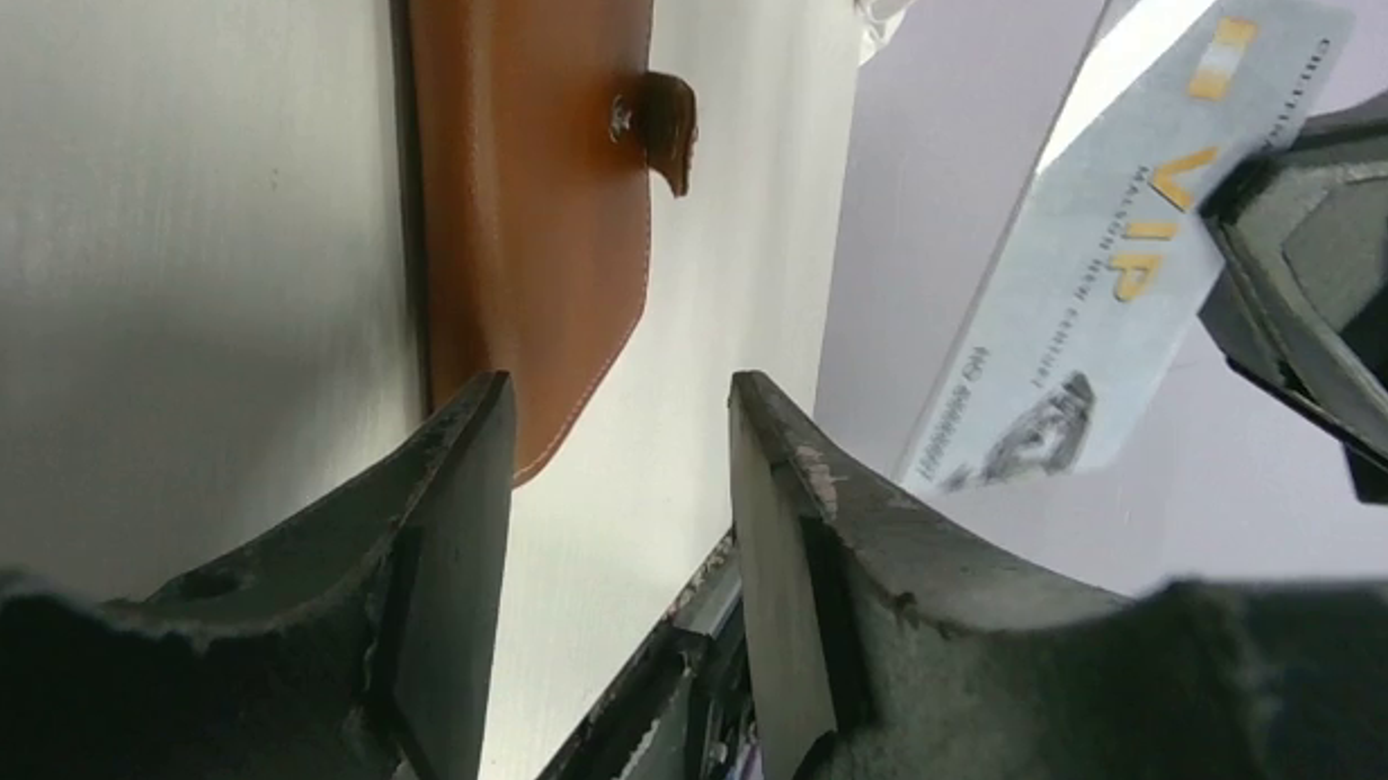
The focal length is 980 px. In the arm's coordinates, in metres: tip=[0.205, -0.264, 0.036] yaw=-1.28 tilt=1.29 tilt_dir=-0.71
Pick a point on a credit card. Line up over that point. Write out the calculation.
Credit card: at (1116, 224)
Going straight down, the gripper lands at: (430, 365)
Error right in the picture ≈ 0.027 m
Error up in the picture ≈ 0.025 m
Picture right, in the arm's axes = (cos(yaw), sin(yaw)) = (cos(-1.28), sin(-1.28)) = (0.287, -0.958)
Picture up, in the arm's axes = (-sin(yaw), cos(yaw)) = (0.958, 0.287)
Move = error right × picture right + error up × picture up = 0.027 × (0.287, -0.958) + 0.025 × (0.958, 0.287) = (0.032, -0.019) m
New position = tip + move = (0.205, -0.264) + (0.032, -0.019) = (0.237, -0.283) m
Distance to move = √(0.032² + (-0.019)²) = 0.037 m
Lined up before moving (within 0.02 m)? 0.037 ≥ 0.02, so no
